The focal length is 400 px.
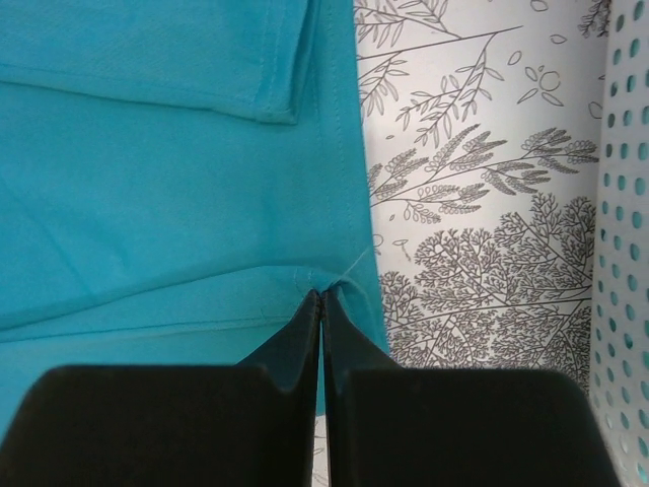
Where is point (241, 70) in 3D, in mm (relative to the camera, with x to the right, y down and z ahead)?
(-34, -72, 161)

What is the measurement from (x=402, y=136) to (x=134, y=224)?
0.412ft

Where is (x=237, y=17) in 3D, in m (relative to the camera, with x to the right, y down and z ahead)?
(-0.034, -0.091, 0.156)

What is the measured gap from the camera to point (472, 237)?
180 mm

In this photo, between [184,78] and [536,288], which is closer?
[184,78]

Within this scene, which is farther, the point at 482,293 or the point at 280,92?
the point at 482,293

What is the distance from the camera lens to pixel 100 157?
17.4cm

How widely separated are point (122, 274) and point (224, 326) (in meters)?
0.055

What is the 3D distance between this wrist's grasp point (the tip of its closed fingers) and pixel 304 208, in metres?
0.047

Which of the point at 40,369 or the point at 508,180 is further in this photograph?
the point at 40,369

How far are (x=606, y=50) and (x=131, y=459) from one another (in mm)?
207

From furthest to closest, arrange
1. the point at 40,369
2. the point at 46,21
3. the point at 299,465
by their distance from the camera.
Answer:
1. the point at 40,369
2. the point at 46,21
3. the point at 299,465

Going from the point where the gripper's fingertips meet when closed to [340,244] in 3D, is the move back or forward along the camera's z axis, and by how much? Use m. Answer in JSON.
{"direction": "forward", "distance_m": 0.033}

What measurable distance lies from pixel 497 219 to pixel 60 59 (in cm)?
19.7

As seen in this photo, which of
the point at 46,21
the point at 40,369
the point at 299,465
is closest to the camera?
the point at 299,465

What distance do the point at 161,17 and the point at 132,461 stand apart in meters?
0.173

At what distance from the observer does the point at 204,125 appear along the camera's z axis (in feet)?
0.553

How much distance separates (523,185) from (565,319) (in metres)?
0.069

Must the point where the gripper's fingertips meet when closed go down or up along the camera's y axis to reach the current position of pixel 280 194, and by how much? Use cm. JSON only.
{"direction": "up", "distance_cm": 4.3}

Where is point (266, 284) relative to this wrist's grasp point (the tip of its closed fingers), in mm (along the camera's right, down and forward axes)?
(-26, -2, 37)

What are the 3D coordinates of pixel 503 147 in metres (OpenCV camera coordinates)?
(0.077, -0.043, 0.170)

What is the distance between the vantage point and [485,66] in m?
0.162

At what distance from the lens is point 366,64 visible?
16.3 cm

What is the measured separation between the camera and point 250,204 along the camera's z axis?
17.7cm

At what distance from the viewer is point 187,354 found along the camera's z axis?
19.7cm

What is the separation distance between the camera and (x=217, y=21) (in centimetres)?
15.6

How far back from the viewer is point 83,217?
0.592 ft
